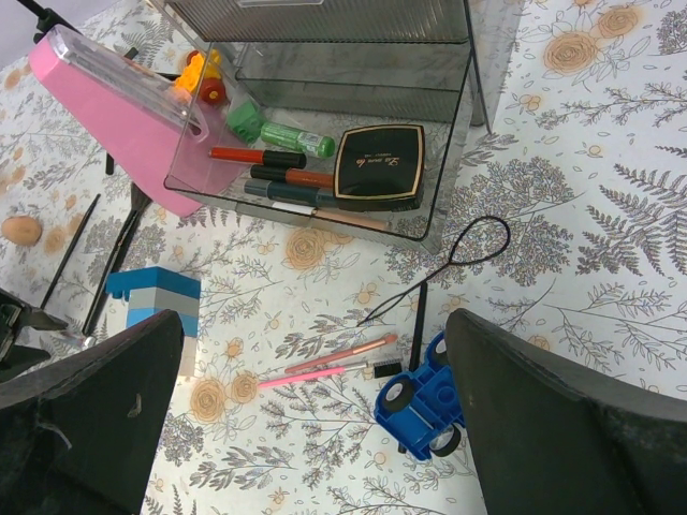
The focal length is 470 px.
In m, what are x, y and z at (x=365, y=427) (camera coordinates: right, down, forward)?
(0.017, 0.137, 0.372)

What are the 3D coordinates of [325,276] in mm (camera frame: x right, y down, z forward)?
(-17, 17, 423)

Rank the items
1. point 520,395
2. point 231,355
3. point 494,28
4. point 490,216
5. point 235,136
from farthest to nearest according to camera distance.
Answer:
point 235,136
point 231,355
point 490,216
point 494,28
point 520,395

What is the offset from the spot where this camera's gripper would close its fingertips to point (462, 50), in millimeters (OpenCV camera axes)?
(89, -158, 167)

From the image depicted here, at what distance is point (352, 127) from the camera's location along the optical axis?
45.6 cm

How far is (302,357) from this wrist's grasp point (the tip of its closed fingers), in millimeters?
270

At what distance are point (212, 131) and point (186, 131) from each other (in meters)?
0.03

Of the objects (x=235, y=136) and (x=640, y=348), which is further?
(x=235, y=136)

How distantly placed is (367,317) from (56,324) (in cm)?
34.9

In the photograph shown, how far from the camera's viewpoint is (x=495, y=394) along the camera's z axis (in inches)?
4.38

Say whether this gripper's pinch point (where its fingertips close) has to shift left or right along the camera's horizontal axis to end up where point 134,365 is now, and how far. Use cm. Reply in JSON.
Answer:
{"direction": "left", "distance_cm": 4.0}

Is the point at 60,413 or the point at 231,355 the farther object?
the point at 231,355

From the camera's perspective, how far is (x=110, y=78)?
360 millimetres

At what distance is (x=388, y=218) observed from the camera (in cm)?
35.5

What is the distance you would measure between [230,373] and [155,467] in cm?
11.9

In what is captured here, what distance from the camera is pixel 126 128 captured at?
1.280 ft

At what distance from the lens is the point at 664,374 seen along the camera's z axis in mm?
313

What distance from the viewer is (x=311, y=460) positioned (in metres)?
0.38

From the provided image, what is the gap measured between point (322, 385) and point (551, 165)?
0.848ft

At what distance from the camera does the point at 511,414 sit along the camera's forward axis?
10.2 centimetres

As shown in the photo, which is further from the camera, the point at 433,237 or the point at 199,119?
the point at 199,119

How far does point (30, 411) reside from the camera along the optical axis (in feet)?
0.23

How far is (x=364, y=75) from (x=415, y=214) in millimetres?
122

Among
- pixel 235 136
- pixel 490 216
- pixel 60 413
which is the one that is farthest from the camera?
pixel 235 136

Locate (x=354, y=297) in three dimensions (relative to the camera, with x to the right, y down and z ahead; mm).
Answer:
(9, 35, 406)

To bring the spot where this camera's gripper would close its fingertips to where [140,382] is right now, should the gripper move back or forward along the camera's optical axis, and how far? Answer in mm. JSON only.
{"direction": "back", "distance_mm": 38}

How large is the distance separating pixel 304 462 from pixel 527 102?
0.35m
